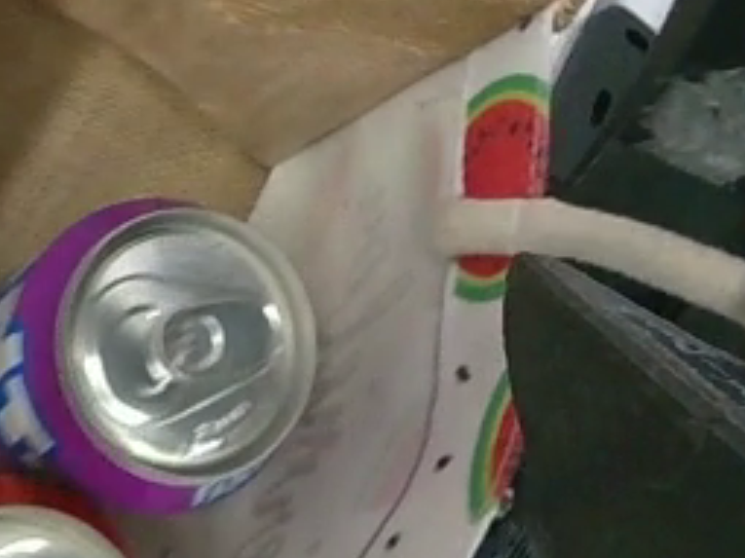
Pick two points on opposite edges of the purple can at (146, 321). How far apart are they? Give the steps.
Actual size ~ 5.8 cm
Edges: (88, 491), (186, 206)
Apparent size = sqrt((186 - 88)**2 + (491 - 206)**2) = 301 px
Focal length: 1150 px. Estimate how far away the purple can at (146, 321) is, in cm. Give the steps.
Distance = focal length * actual size / apparent size = 1150 * 5.8 / 301 = 22.2 cm
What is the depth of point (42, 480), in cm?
22.5
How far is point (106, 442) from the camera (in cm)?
21.6
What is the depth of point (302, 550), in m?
0.23
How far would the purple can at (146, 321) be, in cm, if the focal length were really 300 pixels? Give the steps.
Distance = focal length * actual size / apparent size = 300 * 5.8 / 301 = 5.8 cm
